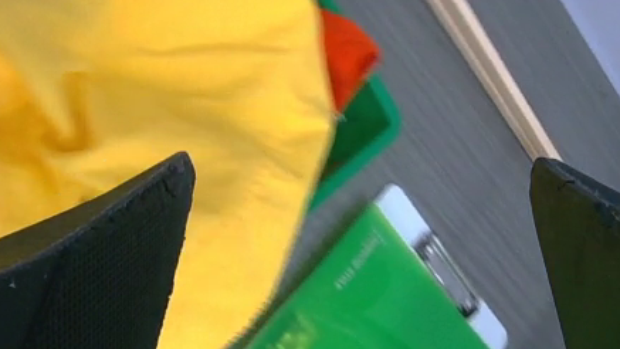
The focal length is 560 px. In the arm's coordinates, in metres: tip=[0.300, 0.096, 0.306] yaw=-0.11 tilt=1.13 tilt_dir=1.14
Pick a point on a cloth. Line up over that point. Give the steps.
Cloth: pixel (102, 40)
Going straight down, the gripper lands at: (205, 174)
Error right in the picture ≈ -0.045 m
Error up in the picture ≈ 0.064 m
Picture right, in the arm's axes = (cos(yaw), sin(yaw)) = (cos(-0.11), sin(-0.11)) = (0.994, -0.110)
Picture up, in the arm's axes = (-sin(yaw), cos(yaw)) = (0.110, 0.994)
Move = error right * picture right + error up * picture up = -0.045 * (0.994, -0.110) + 0.064 * (0.110, 0.994) = (-0.038, 0.069) m
Goal = tip + move = (0.300, 0.096) + (-0.038, 0.069) = (0.262, 0.165) m
Length of the move = sqrt((-0.038)^2 + 0.069^2) = 0.079 m
Lined up before moving (within 0.02 m)? 0.079 >= 0.02, so no
